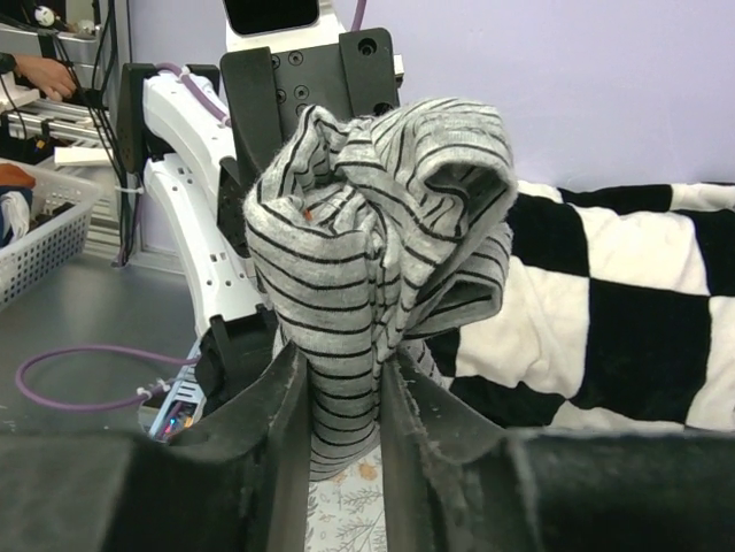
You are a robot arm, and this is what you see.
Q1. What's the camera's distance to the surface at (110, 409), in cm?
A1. 53.1

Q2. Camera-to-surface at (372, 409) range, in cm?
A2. 13.8

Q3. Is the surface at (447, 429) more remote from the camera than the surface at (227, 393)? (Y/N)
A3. N.

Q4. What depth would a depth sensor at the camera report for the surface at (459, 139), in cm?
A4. 11.2

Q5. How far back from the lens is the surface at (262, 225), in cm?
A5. 12.4

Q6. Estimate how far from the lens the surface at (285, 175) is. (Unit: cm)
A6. 13.6

